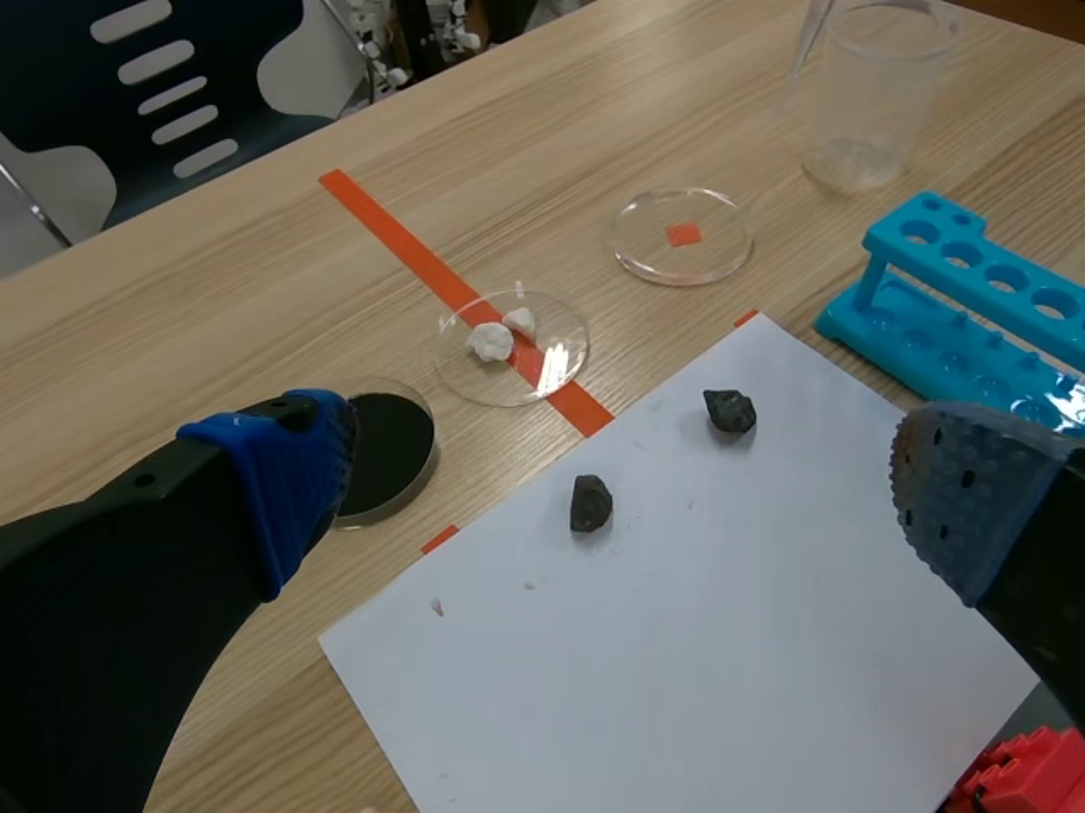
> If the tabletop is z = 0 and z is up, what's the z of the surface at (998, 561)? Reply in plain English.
Its height is 21.6 centimeters.
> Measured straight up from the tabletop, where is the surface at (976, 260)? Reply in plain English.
Its height is 6.9 centimeters.
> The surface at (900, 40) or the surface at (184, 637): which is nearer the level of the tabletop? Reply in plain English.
It's the surface at (900, 40).
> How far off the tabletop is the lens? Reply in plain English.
The camera is at 30.0 centimeters.
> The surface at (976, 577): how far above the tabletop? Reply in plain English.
Its height is 21.0 centimeters.
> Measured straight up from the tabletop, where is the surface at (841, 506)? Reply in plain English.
It's 0.0 centimeters up.
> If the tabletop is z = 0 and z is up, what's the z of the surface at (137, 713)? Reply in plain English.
Its height is 22.7 centimeters.
